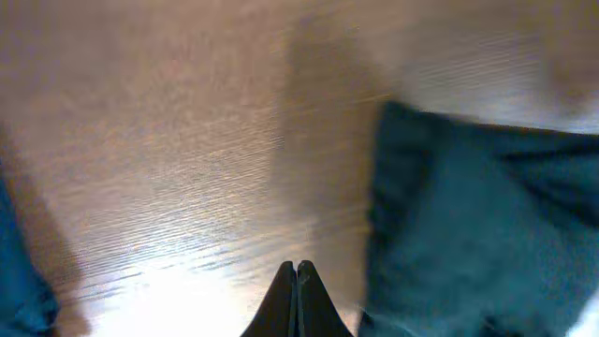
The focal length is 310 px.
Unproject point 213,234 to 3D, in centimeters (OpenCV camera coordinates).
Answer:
(-6.1, 4.6, 21.3)

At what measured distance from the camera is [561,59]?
178 mm

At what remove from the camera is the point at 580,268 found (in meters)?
0.211

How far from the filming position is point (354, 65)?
0.179 m

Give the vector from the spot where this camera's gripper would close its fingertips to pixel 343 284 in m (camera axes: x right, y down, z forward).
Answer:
(0.033, 0.052, 0.131)

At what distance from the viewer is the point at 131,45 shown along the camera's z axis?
175mm

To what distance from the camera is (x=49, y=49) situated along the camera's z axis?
175 mm

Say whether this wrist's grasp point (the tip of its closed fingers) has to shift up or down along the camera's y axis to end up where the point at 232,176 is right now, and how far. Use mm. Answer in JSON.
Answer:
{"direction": "up", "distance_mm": 29}

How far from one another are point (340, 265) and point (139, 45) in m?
0.193

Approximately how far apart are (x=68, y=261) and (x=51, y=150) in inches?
3.31

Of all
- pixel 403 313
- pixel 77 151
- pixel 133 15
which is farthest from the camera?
pixel 403 313

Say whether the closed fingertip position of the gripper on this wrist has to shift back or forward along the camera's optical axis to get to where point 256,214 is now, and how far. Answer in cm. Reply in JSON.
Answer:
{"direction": "forward", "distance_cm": 11.3}

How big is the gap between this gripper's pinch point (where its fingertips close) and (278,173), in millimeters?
109

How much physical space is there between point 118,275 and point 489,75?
0.286 metres

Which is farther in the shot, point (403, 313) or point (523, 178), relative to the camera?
point (403, 313)

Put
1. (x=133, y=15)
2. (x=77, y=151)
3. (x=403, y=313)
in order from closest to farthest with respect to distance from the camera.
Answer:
(x=133, y=15) → (x=77, y=151) → (x=403, y=313)

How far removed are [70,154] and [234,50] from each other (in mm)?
127

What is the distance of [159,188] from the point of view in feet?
0.663

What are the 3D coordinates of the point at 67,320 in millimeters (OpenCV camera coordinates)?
(-182, 119, 236)

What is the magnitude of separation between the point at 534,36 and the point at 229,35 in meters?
0.176

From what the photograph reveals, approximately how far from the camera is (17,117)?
187 mm

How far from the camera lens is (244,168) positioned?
19.8 centimetres

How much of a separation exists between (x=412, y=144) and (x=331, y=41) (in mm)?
80

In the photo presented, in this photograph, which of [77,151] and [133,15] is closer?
[133,15]

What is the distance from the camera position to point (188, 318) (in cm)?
23.5

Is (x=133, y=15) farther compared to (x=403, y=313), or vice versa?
(x=403, y=313)

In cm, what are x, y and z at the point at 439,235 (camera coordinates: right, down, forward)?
(9.4, 4.5, 20.4)
